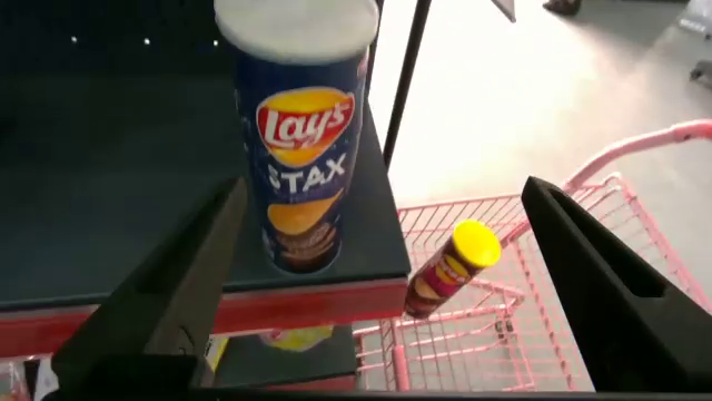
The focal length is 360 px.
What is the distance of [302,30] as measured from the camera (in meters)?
0.127

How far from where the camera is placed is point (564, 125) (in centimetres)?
203.3

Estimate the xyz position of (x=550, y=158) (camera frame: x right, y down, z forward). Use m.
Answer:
(1.008, -0.226, 1.861)

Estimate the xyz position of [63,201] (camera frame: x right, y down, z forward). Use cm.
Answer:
(-25.2, -0.2, 31.6)

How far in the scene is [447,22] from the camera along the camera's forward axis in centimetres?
254.3

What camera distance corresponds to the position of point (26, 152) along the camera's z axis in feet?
1.133

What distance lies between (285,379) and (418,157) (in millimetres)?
1304

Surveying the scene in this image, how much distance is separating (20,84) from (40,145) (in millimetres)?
114

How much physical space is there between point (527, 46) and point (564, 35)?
0.409m

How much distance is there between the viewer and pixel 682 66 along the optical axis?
2554 mm

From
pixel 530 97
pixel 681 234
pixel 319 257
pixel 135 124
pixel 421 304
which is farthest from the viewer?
pixel 530 97

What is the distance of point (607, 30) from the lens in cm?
277.5

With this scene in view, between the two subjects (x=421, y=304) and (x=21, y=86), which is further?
(x=421, y=304)

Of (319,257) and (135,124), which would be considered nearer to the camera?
(319,257)

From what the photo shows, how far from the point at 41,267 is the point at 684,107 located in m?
3.130

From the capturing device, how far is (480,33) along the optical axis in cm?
251.1

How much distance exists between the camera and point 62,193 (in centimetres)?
32.1

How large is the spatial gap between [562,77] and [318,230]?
2612 millimetres

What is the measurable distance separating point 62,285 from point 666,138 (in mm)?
807

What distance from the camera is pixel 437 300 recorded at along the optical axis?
54.9 centimetres

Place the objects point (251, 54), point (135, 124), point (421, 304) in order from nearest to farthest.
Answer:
point (251, 54) < point (135, 124) < point (421, 304)

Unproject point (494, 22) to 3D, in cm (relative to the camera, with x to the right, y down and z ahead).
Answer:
(102.9, -131.5, 264.2)

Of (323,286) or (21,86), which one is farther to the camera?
(21,86)
